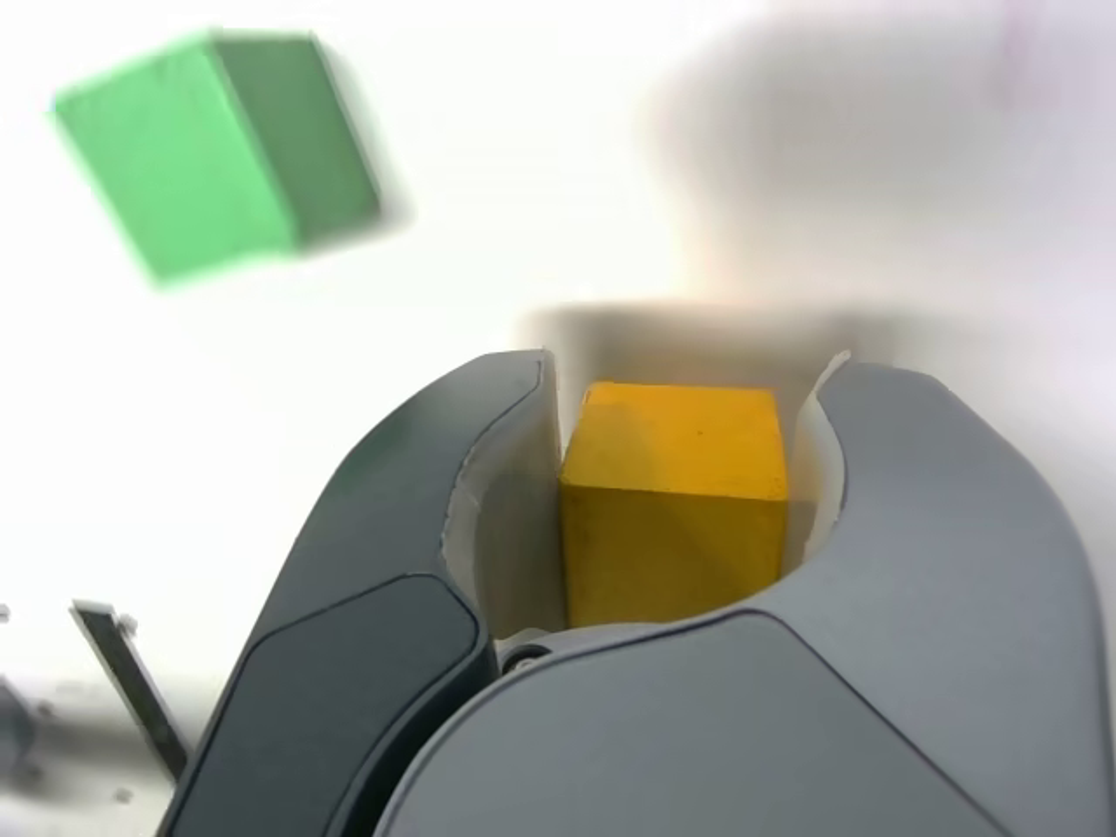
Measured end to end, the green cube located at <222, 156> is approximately 5.4 cm.
